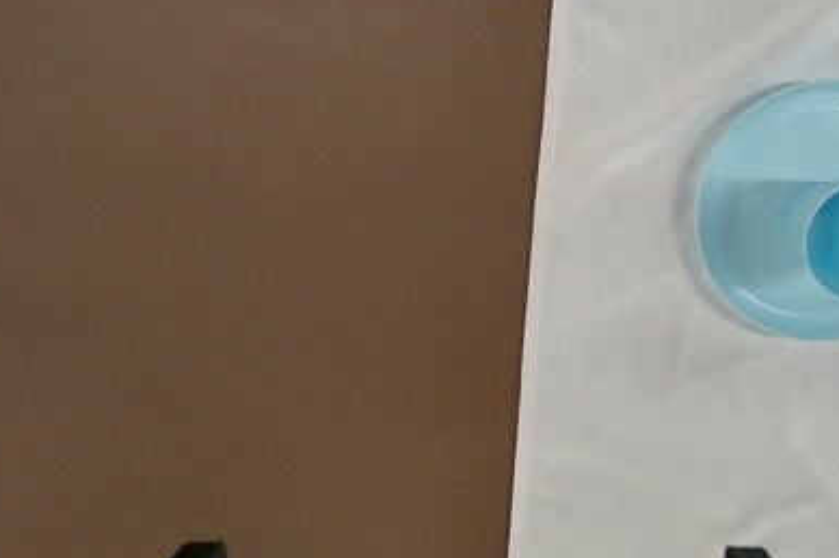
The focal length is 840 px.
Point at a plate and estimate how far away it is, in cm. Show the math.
Pixel: (816, 128)
Endpoints: (828, 81), (828, 338)
Size in pixels = 338 - 81 = 257 px
True size ≈ 18.4 cm
Depth = focal length × true size / size in pixels = 840 × 18.4 / 257 = 60.1 cm
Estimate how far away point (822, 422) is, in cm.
63.1
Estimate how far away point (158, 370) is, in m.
0.64
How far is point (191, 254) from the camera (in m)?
0.62
